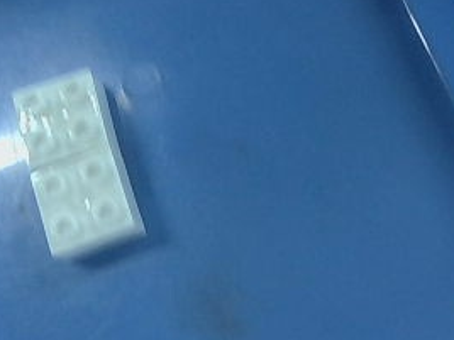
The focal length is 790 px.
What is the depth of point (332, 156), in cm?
29.8
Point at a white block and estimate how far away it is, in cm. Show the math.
Position in the image: (80, 183)
Edges: (51, 82), (100, 249)
Apparent size = sqrt((100 - 51)^2 + (249 - 82)^2) = 174 px
True size: about 6.7 cm
Distance from the camera = focal length * true size / apparent size = 790 * 6.7 / 174 = 30.4 cm
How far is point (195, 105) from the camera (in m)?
0.311
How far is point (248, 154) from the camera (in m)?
0.302
